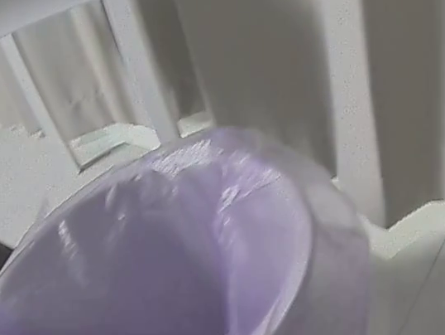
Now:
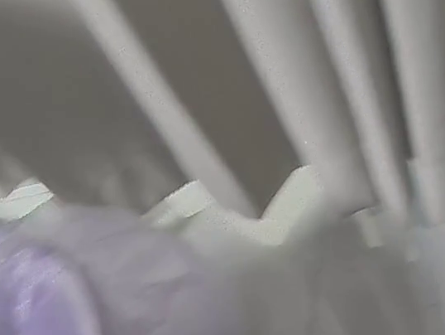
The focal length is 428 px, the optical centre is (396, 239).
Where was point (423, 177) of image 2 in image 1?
out of view
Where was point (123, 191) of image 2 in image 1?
hidden
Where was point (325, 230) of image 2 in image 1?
[437, 258]
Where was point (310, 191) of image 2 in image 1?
[437, 223]
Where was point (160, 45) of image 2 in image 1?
[382, 58]
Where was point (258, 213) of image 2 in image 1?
[386, 224]
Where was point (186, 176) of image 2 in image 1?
[335, 171]
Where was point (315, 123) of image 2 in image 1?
out of view
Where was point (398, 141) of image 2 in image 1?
out of view
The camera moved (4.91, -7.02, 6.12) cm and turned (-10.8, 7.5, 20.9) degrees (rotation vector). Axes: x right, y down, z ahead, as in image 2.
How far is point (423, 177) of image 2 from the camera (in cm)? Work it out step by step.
In image 1: out of view, so can't triangulate
Depth ≈ 36.9 cm
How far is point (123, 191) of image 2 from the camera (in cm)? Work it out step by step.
In image 1: hidden, so can't triangulate
Depth ≈ 48.4 cm
